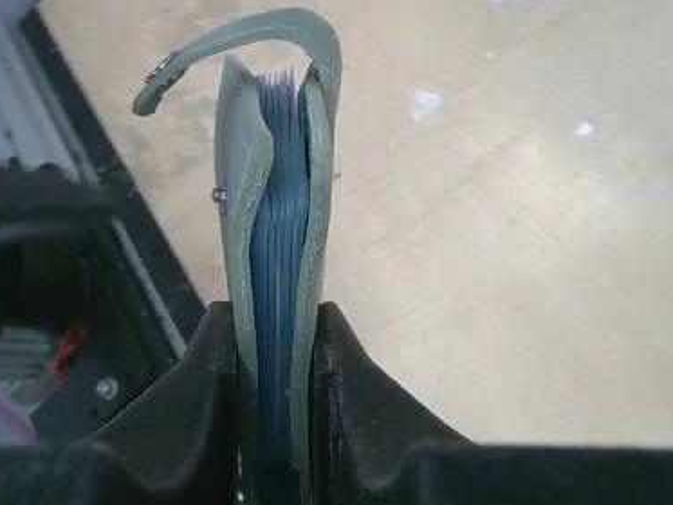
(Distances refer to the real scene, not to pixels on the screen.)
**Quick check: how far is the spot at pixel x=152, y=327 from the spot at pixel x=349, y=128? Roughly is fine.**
Straight-line distance, the spot at pixel x=152, y=327 to the spot at pixel x=349, y=128: 179mm.

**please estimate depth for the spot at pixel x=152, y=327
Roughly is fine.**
The spot at pixel x=152, y=327 has a depth from the camera of 451mm.

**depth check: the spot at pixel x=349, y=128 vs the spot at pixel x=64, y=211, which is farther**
Comparing how far the spot at pixel x=349, y=128 and the spot at pixel x=64, y=211 are from the camera, the farther is the spot at pixel x=349, y=128.

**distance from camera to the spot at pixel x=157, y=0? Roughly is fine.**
The distance from the camera to the spot at pixel x=157, y=0 is 504mm.

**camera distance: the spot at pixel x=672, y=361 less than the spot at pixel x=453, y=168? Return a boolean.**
True

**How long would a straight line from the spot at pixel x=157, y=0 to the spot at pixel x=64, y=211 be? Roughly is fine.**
The distance from the spot at pixel x=157, y=0 to the spot at pixel x=64, y=211 is 423mm.

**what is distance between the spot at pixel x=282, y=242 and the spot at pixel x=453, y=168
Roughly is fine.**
The direct distance between the spot at pixel x=282, y=242 and the spot at pixel x=453, y=168 works out to 274mm.

